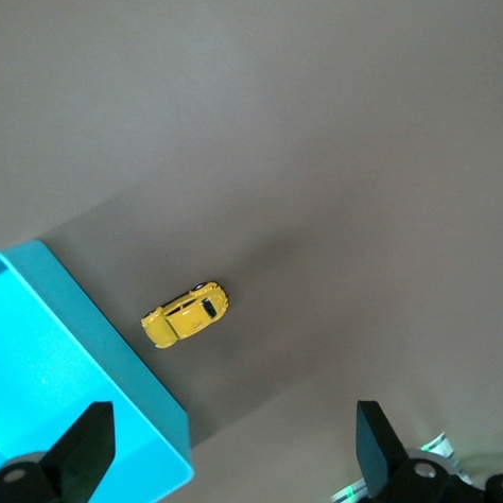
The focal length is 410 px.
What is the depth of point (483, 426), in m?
0.622
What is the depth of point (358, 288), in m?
0.535
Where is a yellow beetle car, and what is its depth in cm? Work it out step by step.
Position in the image: (201, 307)
Opposite edges: (149, 336), (226, 293)
Span in the image = √((226 − 149)² + (336 − 293)²) = 88 px
Real span ≈ 10.4 cm
Depth = focal length × real span / span in the image = 410 × 10.4 / 88 = 48.5 cm
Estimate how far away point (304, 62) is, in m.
0.455
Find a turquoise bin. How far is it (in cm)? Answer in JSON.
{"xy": [19, 351], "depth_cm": 49.7}
